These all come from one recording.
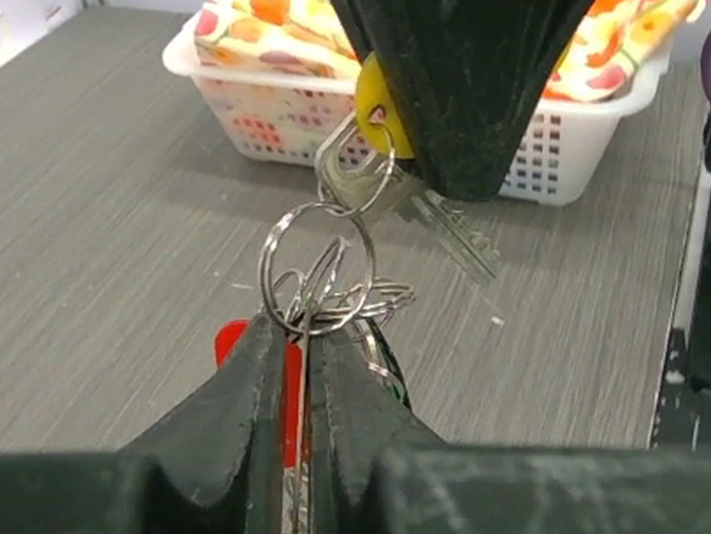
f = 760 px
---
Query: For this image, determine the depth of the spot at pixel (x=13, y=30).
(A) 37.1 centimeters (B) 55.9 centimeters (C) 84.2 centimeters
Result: C
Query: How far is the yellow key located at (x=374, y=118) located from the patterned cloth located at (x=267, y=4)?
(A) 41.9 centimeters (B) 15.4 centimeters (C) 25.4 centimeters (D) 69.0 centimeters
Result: A
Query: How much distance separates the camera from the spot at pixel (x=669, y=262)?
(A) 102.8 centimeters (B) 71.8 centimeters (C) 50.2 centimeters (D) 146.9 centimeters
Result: C
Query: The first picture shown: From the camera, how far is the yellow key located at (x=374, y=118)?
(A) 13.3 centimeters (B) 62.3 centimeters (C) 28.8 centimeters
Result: A
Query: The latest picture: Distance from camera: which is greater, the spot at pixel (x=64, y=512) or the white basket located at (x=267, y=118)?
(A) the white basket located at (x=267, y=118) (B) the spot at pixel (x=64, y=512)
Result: A
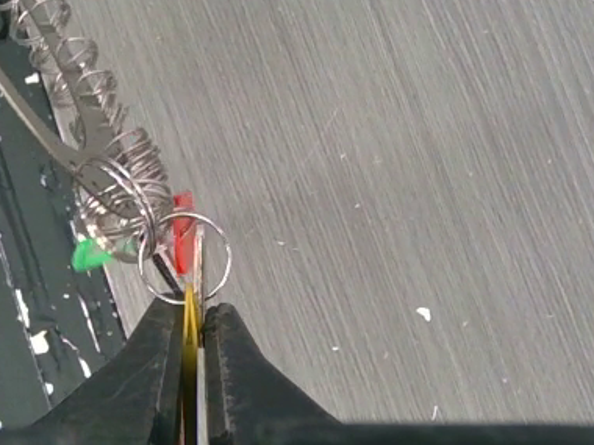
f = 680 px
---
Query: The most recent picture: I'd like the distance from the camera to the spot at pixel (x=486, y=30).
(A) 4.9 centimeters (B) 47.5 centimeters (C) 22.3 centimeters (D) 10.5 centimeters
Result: B
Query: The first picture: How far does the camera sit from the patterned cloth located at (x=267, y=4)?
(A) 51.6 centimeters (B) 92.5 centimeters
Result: A
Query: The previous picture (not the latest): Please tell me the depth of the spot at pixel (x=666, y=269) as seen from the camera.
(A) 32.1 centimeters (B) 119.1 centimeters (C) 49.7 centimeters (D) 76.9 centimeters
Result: C
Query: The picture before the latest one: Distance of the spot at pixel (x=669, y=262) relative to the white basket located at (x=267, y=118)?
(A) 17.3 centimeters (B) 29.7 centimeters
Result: B
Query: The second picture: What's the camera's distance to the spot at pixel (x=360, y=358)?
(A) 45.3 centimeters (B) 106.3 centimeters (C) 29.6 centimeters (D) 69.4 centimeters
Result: A
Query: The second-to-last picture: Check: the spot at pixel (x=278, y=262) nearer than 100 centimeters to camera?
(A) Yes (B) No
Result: A
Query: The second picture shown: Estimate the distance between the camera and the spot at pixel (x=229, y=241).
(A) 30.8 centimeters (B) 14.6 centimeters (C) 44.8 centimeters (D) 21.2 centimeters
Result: C
